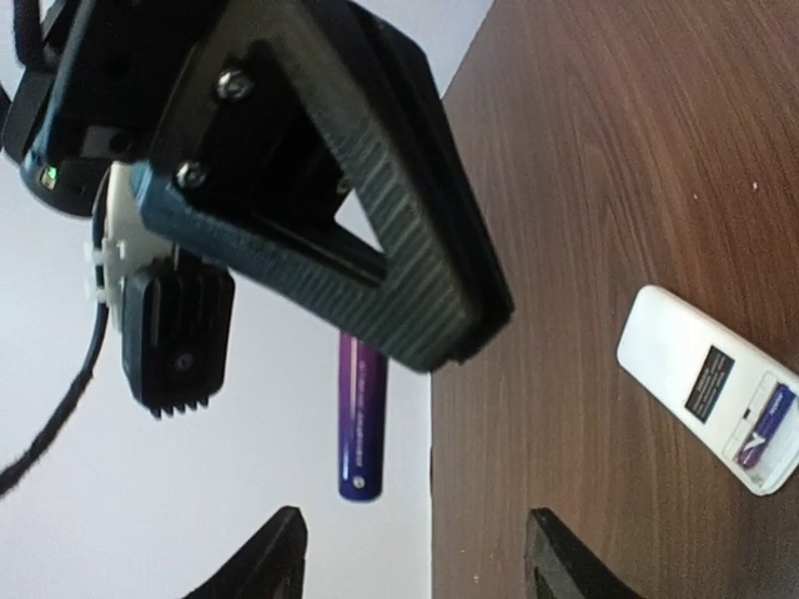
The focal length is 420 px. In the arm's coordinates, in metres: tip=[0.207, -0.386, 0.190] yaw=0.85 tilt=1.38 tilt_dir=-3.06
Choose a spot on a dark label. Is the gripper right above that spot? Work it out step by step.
Dark label: at (717, 367)
Spot straight below the gripper: (770, 463)
Gap right in the picture ~ -0.022 m
Gap up in the picture ~ 0.049 m
Picture right, in the arm's axes = (cos(yaw), sin(yaw)) = (cos(0.85), sin(0.85)) = (0.660, 0.751)
Picture up, in the arm's axes = (-sin(yaw), cos(yaw)) = (-0.751, 0.660)
Move = gap right * picture right + gap up * picture up = -0.022 * (0.660, 0.751) + 0.049 * (-0.751, 0.660) = (-0.051, 0.016) m
New position = tip + move = (0.207, -0.386) + (-0.051, 0.016) = (0.156, -0.370) m
Distance to move = sqrt((-0.051)**2 + 0.016**2) = 0.053 m
Lined up (within 0.02 m)? 0.053 >= 0.02, so no
